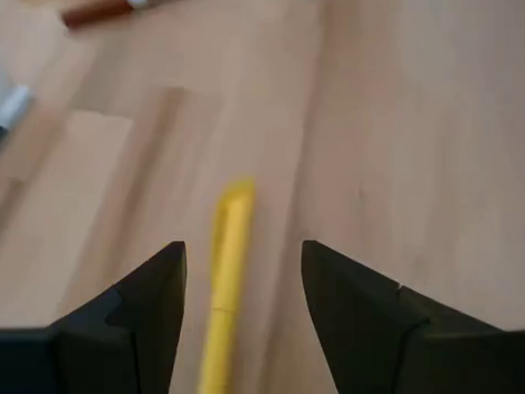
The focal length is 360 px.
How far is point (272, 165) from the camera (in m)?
0.183
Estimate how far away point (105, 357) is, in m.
0.046
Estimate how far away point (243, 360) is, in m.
0.146
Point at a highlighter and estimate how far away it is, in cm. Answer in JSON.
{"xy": [228, 285], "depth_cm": 14.9}
